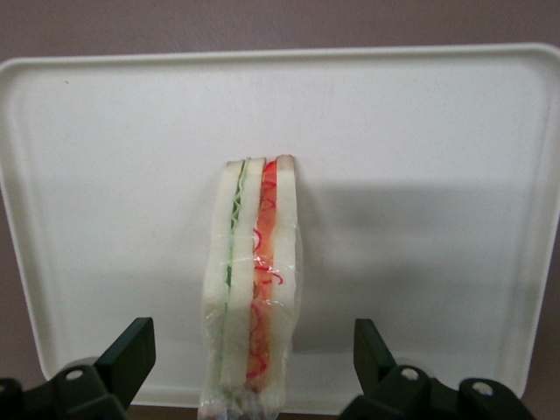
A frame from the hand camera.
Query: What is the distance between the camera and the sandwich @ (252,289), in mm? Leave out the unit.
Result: 174
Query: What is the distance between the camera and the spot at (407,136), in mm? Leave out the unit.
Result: 222
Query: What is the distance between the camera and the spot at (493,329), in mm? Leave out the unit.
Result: 251
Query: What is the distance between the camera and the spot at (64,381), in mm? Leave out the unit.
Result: 100
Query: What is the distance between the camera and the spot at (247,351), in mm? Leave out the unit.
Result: 171
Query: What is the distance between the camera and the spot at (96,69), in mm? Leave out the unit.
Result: 226
